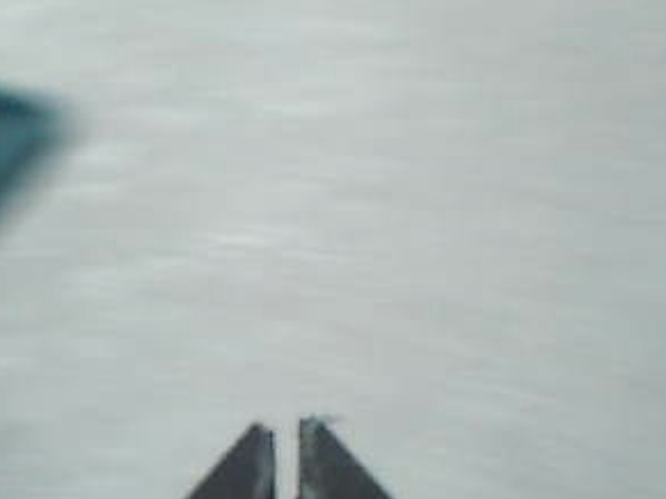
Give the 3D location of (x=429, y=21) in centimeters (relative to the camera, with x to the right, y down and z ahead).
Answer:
(5.0, -11.9, 53.9)

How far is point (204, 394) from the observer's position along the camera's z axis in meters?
0.33

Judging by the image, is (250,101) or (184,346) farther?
(250,101)

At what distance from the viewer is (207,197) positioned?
40.9 cm

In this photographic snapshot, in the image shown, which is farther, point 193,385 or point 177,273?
point 177,273

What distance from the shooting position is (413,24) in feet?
1.76

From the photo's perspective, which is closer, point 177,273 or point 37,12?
point 177,273

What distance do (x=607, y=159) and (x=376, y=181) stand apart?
10.6cm

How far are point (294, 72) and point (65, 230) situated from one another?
0.15 meters

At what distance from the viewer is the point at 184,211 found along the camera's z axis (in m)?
0.40

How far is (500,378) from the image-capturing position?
1.147ft

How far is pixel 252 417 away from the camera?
0.33 m

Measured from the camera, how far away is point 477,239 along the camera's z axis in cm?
40.5

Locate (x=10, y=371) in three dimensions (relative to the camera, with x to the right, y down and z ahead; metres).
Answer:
(-0.104, 0.039, 0.331)

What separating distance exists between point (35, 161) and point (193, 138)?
0.07 meters

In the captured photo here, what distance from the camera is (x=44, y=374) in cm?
33.2

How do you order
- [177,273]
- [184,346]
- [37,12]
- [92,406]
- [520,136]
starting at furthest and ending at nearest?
[37,12] → [520,136] → [177,273] → [184,346] → [92,406]

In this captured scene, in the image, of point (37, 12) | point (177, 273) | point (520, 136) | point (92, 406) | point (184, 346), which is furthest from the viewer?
point (37, 12)

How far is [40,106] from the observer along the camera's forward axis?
0.43 m

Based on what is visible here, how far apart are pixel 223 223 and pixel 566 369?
0.14 meters

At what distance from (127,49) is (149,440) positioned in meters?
0.24

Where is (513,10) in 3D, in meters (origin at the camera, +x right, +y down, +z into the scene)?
(0.097, -0.128, 0.556)

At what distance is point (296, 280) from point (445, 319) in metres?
0.06
